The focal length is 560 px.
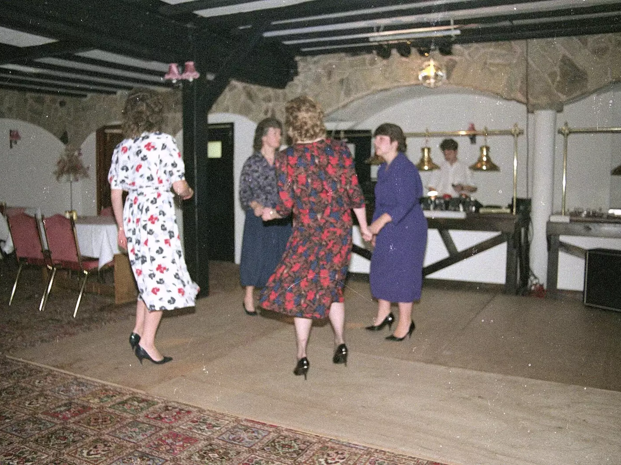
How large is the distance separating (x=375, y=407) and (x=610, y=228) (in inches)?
149

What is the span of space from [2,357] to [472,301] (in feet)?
13.7

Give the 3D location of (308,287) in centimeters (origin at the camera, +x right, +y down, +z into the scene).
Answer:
(-1, 31, 319)

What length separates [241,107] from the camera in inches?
316

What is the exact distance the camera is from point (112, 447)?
8.20 ft

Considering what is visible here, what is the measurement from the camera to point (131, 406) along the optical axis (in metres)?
2.95

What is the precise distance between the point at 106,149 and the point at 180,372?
756 centimetres

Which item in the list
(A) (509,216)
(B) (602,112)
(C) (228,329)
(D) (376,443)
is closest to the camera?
(D) (376,443)

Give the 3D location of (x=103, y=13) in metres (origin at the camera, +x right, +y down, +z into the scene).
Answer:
(-1.73, -1.84, 4.65)

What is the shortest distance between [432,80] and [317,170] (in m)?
4.02

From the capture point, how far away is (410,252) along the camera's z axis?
3988mm

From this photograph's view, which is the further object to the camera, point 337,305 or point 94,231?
point 94,231

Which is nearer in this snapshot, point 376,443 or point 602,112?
point 376,443

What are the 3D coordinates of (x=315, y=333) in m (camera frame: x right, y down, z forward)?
(0.04, 0.79, 4.37)

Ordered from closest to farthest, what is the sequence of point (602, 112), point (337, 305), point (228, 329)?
point (337, 305), point (228, 329), point (602, 112)

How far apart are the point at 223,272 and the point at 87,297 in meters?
2.08

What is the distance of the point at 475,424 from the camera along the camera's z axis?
2.76 m

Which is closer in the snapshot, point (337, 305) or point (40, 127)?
point (337, 305)

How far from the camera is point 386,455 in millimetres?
2438

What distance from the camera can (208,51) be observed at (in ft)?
19.4

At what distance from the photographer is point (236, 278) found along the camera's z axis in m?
7.02

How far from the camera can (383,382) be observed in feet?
10.9

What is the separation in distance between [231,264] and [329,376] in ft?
16.7
